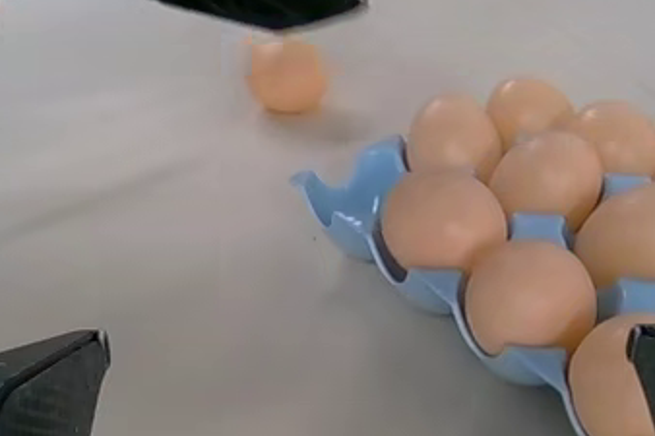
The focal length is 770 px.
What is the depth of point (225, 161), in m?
0.403
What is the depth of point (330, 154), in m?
0.407
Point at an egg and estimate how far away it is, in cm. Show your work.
Location: (528, 291)
Opposite edges: (463, 299), (593, 292)
Apparent size = sqrt((593 - 463)**2 + (299 - 292)**2) = 130 px
Real size ~ 4.1 cm
Distance = focal length * real size / apparent size = 770 * 4.1 / 130 = 24.3 cm
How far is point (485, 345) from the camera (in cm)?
25.1
